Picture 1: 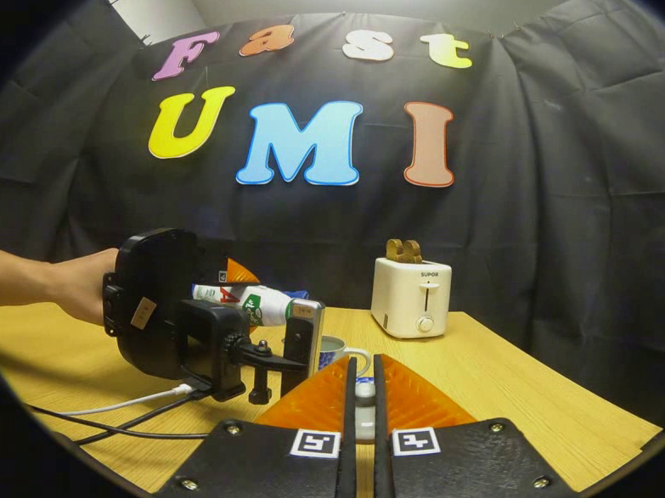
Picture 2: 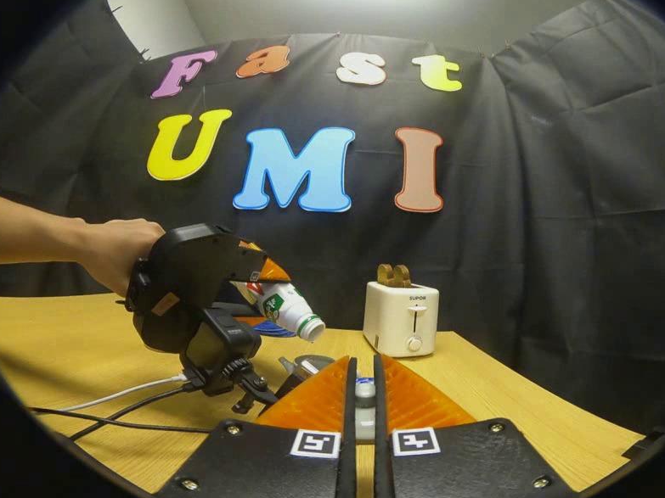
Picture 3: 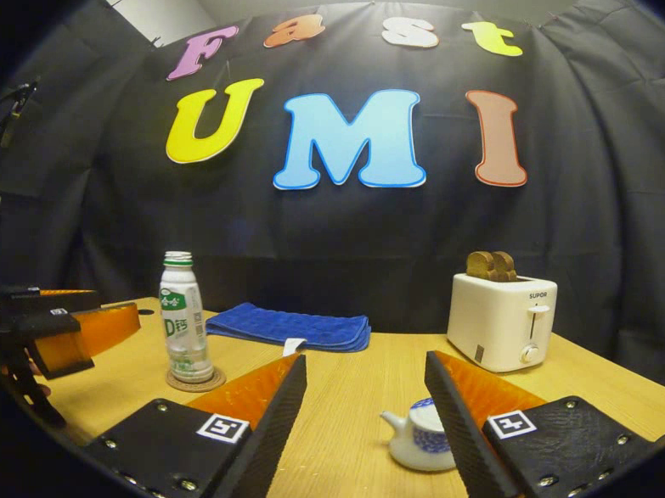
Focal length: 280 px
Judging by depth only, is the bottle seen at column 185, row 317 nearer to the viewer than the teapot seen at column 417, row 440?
no

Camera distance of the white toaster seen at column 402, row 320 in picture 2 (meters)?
0.508

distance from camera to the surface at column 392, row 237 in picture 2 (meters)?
0.775

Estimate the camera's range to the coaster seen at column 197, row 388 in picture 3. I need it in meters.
0.286

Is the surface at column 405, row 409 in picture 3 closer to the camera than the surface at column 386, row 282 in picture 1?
yes

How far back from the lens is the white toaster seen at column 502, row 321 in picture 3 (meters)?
0.329

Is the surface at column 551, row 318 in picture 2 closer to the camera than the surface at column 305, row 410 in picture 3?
no

